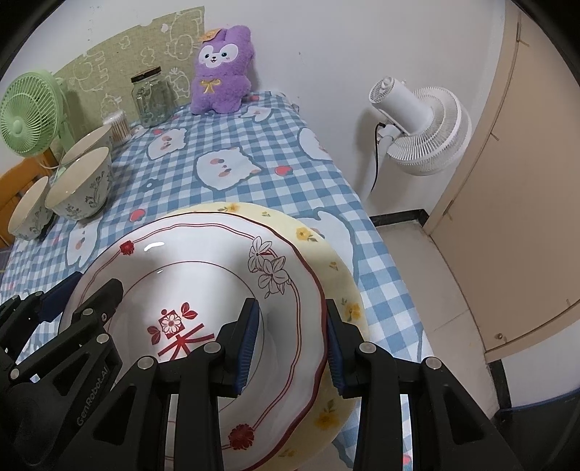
The spot at pixel column 364, row 344 appears at a camera distance of 3.0 in.
The spot at pixel column 454, row 133 appears at a camera distance of 13.9 in.
The white red-trimmed plate near column 203, row 290 appears at a camera distance of 5.7 in.
The spot at pixel column 131, row 133 appears at a camera distance of 15.4 in.
The spot at pixel column 423, row 240 appears at a camera distance of 44.3 in.
The spot at pixel column 338, row 110 appears at a camera distance of 22.5 in.
The Euclidean distance from the yellow flowered plate near column 337, row 275 to the white red-trimmed plate near column 203, row 290 measures 3.6 in.
The range from the camera to the yellow flowered plate near column 337, row 275 is 5.5 in.
